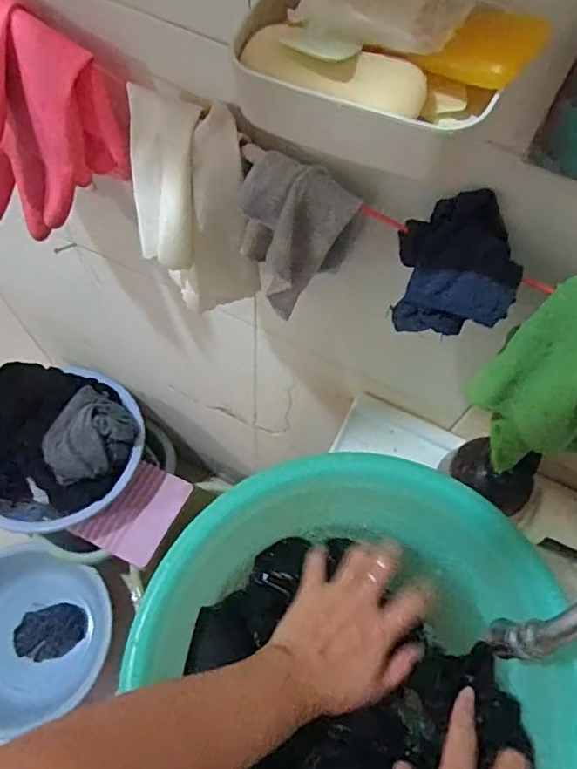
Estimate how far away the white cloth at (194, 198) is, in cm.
41.5
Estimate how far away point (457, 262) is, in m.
0.332
